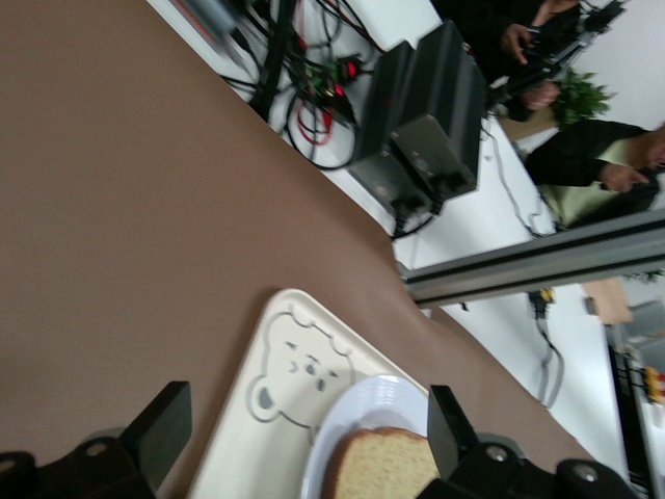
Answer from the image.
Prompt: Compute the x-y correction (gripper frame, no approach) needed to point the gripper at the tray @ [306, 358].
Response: 1.7 centimeters to the left / 4.8 centimeters down

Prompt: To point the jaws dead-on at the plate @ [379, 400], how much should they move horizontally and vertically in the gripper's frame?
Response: 5.2 centimeters to the right / 9.7 centimeters down

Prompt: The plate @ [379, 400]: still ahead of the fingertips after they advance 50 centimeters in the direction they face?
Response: Nope

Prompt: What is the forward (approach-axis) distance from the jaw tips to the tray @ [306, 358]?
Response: 19.3 centimeters

